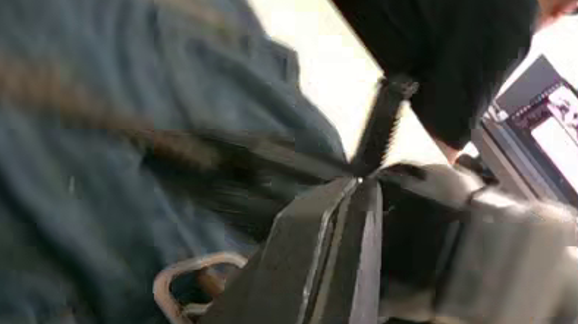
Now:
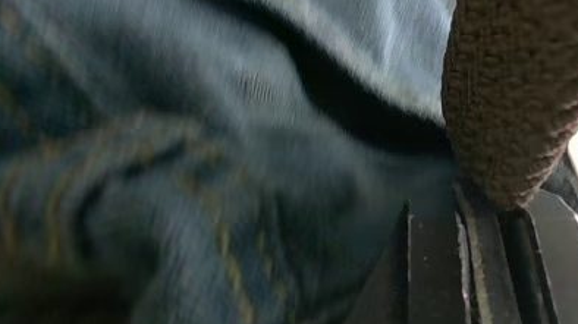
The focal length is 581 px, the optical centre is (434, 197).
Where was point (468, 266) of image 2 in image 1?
moved
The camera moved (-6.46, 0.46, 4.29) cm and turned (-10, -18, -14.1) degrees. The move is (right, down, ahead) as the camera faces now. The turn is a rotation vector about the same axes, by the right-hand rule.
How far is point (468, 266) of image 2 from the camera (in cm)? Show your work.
Match in image 1: it moved, so can't triangulate
Depth by eye ≈ 6.8 cm
